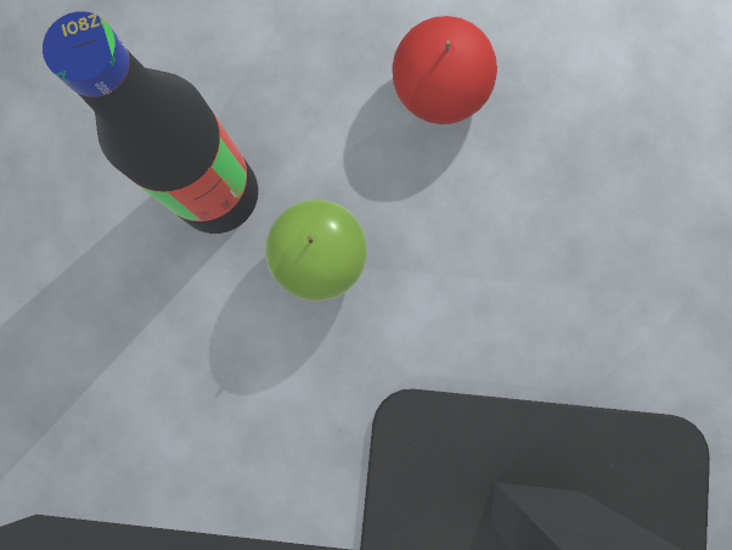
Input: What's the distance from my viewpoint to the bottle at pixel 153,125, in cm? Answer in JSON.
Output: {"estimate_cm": 36.5}
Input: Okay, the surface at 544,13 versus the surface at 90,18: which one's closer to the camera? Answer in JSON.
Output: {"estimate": "surface at 90,18"}
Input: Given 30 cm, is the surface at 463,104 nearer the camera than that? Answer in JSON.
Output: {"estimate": false}
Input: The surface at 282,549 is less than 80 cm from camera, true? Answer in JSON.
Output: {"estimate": true}
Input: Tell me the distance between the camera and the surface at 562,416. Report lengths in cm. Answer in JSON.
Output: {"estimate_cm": 49.3}
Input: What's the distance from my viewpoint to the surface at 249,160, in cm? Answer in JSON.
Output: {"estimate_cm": 53.9}
